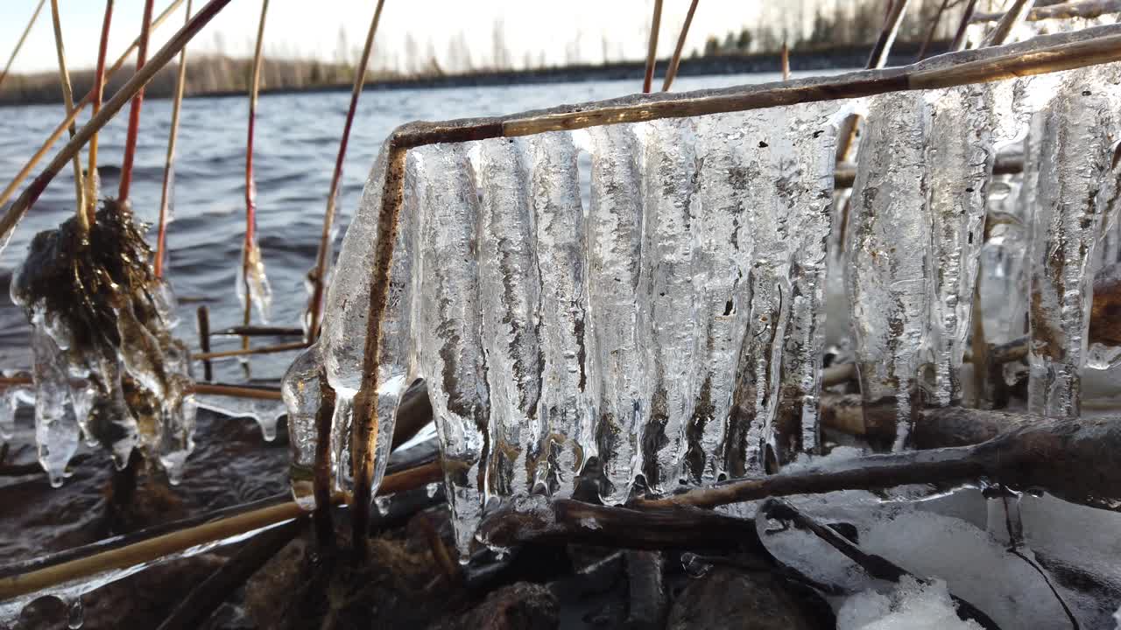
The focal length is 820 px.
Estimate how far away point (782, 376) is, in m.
0.376
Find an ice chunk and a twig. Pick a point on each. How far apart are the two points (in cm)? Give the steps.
Ice chunk: at (455, 330), depth ≈ 34.8 cm
Twig: at (864, 557), depth ≈ 32.6 cm
Gap in the image plane ≈ 18.8 cm
Depth gap = 34.8 - 32.6 = 2.2 cm
Straight-line distance = √(gap in the image plane² + depth gap²) = √(18.8² + 2.2²) = 18.9 cm
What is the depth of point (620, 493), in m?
0.379
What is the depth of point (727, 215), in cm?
34.6
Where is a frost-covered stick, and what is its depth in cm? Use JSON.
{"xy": [371, 346], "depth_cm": 34.4}
